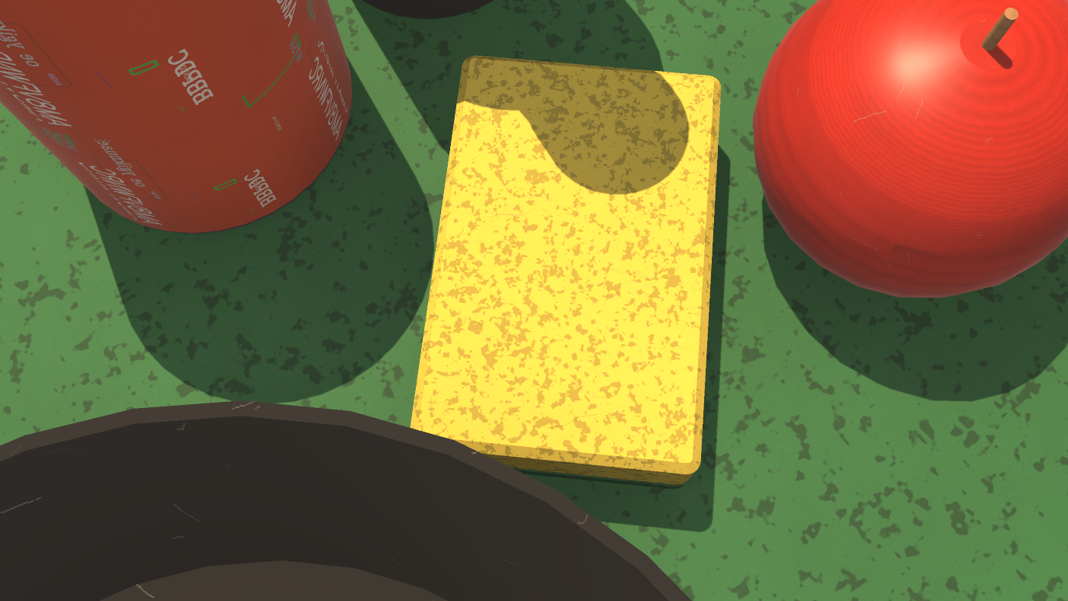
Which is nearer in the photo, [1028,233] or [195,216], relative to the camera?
[1028,233]

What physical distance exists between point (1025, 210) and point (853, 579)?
0.09 m

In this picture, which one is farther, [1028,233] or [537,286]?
[537,286]

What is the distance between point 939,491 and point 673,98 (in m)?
0.11

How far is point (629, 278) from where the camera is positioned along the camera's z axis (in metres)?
0.23

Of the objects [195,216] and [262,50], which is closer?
[262,50]

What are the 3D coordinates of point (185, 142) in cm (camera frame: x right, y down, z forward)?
(-7.1, -3.2, 21.2)

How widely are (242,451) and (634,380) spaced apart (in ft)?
0.27

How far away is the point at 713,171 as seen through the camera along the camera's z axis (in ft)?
0.78

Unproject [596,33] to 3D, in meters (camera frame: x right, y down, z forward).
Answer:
(0.017, -0.071, 0.276)

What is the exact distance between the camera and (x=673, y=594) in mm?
188

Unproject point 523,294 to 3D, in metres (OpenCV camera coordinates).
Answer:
(-0.002, -0.001, 0.227)

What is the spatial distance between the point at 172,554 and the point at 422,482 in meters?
0.06

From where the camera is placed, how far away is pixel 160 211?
0.24 m

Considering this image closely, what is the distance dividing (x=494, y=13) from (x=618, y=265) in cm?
9.0

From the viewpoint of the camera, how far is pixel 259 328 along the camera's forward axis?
251mm

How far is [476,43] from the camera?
275 mm

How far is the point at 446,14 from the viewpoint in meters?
0.28

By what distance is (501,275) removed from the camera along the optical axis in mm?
228

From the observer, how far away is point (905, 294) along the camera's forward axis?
0.731 ft

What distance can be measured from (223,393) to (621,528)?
0.10 m
